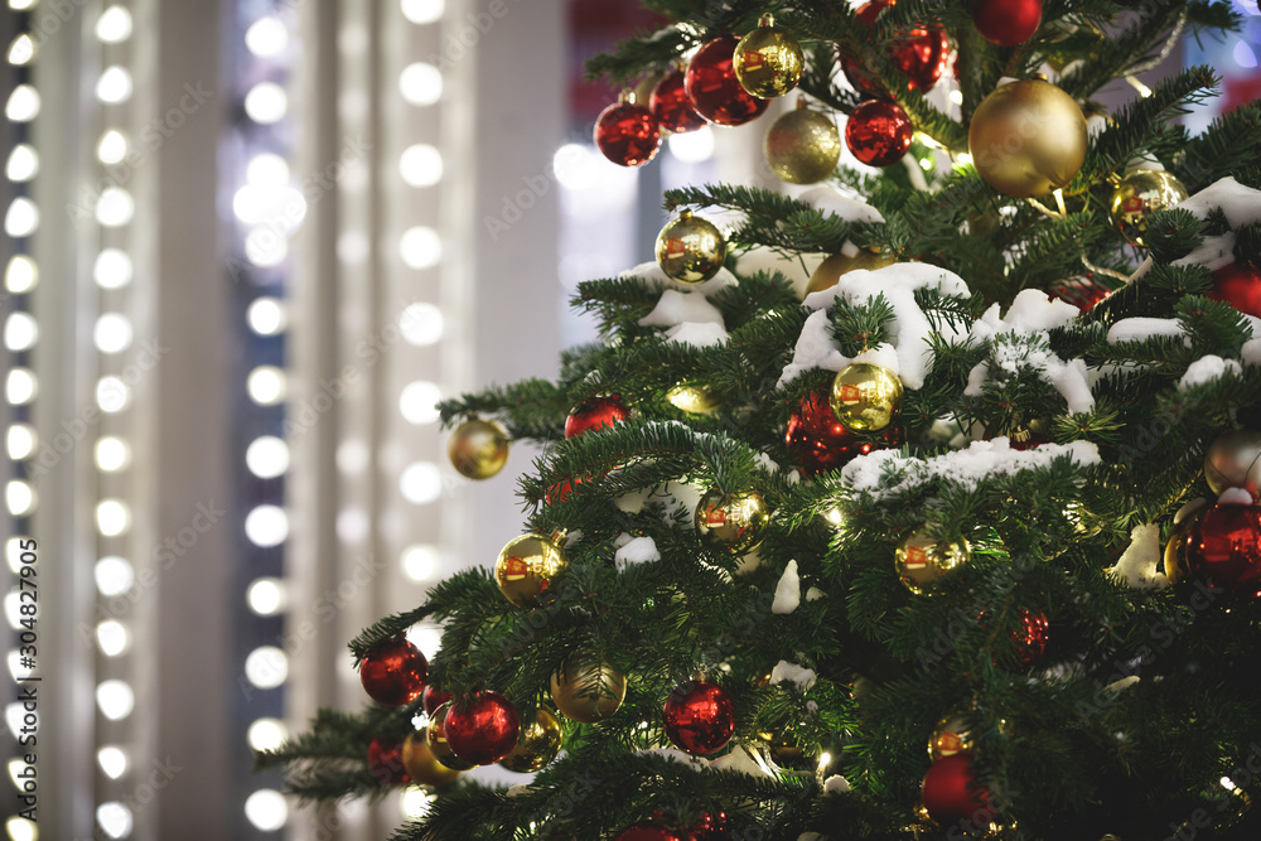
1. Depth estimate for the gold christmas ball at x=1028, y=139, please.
Around 107.1 cm
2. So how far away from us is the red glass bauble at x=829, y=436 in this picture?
Around 104.0 cm
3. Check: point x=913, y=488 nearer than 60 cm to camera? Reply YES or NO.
NO
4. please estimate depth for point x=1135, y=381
Around 98.5 cm
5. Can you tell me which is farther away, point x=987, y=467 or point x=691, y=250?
Point x=691, y=250
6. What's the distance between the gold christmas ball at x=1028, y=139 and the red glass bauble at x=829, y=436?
Around 30.8 cm
